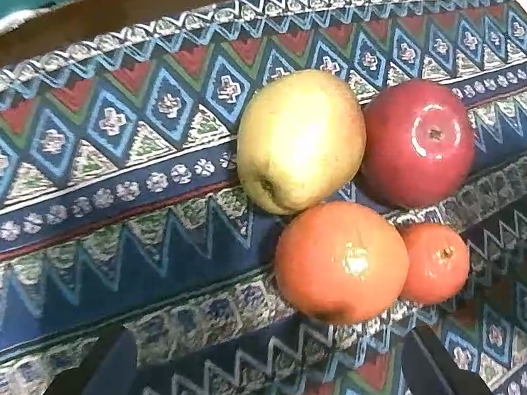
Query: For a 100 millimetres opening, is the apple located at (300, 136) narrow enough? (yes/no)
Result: Yes.
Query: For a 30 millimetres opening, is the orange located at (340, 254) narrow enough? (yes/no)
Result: No.
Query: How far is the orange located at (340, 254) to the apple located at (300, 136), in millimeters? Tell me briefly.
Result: approx 53 millimetres
